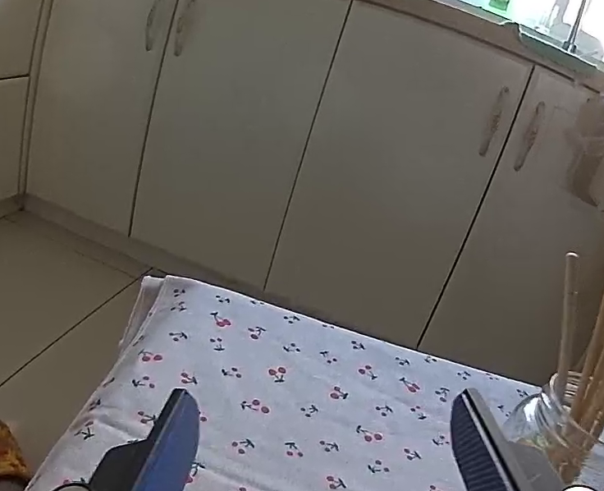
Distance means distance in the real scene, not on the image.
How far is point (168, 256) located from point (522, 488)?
1.193 meters

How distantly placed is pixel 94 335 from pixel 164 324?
692mm

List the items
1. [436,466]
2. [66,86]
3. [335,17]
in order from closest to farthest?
[436,466]
[335,17]
[66,86]

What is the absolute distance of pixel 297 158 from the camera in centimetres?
104.5

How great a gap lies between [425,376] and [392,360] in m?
0.031

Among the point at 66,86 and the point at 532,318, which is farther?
the point at 66,86

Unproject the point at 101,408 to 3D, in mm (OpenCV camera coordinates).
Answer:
(-122, 96, 277)

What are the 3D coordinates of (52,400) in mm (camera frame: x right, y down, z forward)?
(-440, 265, 782)

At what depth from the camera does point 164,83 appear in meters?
1.059

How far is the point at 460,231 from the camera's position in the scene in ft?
3.284

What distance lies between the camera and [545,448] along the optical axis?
0.207 meters

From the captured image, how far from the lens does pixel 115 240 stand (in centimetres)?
123.8

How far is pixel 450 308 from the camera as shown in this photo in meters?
1.066

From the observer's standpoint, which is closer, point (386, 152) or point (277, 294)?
point (386, 152)

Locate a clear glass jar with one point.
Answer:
(587, 442)

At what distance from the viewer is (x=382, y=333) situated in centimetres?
112.9

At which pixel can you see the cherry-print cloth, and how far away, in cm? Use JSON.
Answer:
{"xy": [291, 474], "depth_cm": 27.9}

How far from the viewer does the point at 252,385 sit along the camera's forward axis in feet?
1.125

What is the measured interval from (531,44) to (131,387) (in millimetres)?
901
